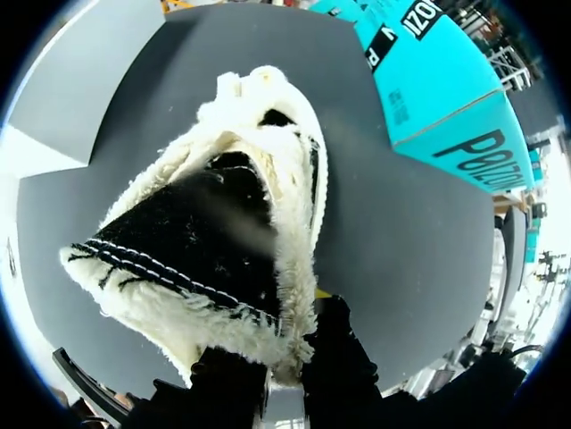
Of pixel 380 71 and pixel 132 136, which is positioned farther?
pixel 380 71

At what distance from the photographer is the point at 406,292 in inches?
6.95

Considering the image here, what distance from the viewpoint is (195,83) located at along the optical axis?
0.153 metres

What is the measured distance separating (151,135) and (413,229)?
0.301 metres

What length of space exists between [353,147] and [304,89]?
8.2cm

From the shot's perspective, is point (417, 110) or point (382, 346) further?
point (382, 346)

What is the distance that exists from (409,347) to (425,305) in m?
0.068

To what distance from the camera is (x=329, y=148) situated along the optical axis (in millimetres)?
172

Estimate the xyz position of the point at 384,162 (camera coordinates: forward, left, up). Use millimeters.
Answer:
(183, -108, 54)

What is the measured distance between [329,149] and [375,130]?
7.1 cm

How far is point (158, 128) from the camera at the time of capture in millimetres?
143

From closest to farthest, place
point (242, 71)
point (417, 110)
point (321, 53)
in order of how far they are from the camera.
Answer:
point (417, 110), point (242, 71), point (321, 53)

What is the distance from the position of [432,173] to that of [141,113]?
0.368m

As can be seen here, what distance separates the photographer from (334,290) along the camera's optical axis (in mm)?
160

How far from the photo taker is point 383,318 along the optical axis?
0.168m

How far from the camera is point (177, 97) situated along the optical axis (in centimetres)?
14.9

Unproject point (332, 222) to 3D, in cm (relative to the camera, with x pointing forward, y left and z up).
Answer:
(16.5, -4.1, -0.9)

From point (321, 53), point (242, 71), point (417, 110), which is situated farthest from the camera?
point (321, 53)

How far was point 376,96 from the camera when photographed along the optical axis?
0.193 metres

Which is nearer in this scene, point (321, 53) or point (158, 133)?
point (158, 133)

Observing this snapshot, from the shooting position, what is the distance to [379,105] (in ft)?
0.629

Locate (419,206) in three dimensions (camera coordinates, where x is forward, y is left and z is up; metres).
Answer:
(0.189, -0.164, 0.007)

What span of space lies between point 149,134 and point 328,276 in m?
0.221
